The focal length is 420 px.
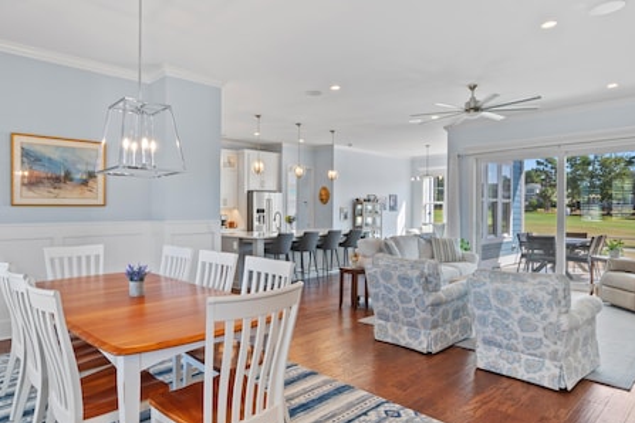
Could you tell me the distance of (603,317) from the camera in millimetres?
5129

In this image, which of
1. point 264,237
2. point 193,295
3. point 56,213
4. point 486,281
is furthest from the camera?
point 264,237

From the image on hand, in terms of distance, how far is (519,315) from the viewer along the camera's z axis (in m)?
3.13

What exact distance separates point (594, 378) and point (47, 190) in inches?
202

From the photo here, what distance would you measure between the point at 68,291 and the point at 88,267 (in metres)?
1.30

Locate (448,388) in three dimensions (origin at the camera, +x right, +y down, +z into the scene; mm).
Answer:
(929, 1278, 3050)

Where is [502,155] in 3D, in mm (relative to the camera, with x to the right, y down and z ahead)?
(3129, -953, 7457)

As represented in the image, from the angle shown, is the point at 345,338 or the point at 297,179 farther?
the point at 297,179

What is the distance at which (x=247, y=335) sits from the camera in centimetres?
154

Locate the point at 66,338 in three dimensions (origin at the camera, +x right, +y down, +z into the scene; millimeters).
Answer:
(-954, 481, 1486)

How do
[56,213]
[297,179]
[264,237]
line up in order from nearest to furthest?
[56,213] < [264,237] < [297,179]

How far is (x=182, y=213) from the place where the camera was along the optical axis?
4.72m

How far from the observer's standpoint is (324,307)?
5373mm

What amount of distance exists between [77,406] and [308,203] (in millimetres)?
8982

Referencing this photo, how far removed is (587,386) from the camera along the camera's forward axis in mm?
3190

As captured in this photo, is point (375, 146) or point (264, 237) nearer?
point (264, 237)

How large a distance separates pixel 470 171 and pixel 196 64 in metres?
5.34

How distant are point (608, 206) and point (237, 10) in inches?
243

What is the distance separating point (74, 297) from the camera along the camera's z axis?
2.40 m

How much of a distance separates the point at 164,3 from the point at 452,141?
615cm

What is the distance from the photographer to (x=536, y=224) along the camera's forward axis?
24.0ft

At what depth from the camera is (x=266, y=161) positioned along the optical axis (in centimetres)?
942

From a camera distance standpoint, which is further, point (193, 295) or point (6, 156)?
point (6, 156)
